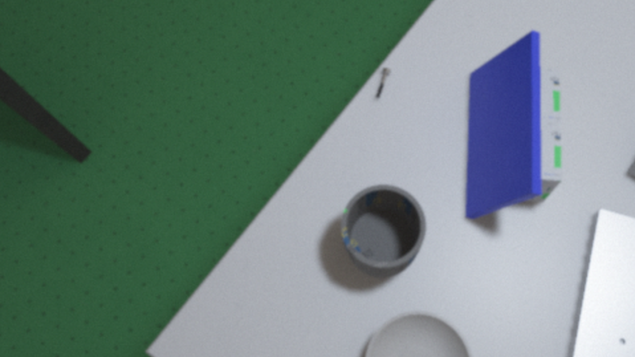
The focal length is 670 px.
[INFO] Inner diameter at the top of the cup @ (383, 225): 6.4 centimetres
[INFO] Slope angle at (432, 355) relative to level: 0°
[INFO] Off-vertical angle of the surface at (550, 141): 90°
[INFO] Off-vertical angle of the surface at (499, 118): 25°
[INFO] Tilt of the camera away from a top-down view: 19°
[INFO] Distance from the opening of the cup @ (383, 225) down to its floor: 5.8 centimetres
